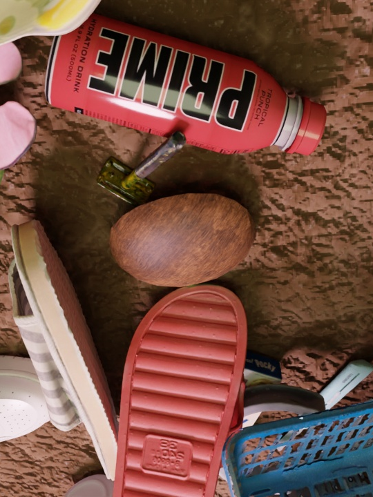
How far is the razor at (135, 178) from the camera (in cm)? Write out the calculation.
Opposite edges: (178, 130), (128, 203)
True span across the line of sight ≈ 6.0 cm
Span in the image = √((178 − 128)² + (203 − 130)²) = 88 px
Focal length ≈ 630 px
Depth = focal length × true span / span in the image = 630 × 6.0 / 88 = 43.0 cm
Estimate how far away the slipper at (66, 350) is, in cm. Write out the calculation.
Opposite edges: (16, 225), (107, 476)
True span across the line of sight ≈ 22.3 cm
Span in the image = √((107 − 16)² + (476 − 225)²) = 267 px
Depth = focal length × true span / span in the image = 630 × 22.3 / 267 = 52.6 cm
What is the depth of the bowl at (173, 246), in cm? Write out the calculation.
Opposite edges: (113, 256), (252, 222)
True span across the line of sight ≈ 10.9 cm
Span in the image = √((252 − 113)² + (256 − 222)²) = 143 px
Depth = focal length × true span / span in the image = 630 × 10.9 / 143 = 48.0 cm
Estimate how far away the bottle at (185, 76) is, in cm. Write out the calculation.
Opposite edges: (49, 55), (323, 131)
True span across the line of sight ≈ 18.4 cm
Span in the image = √((323 − 49)² + (131 − 55)²) = 284 px
Depth = focal length × true span / span in the image = 630 × 18.4 / 284 = 40.8 cm
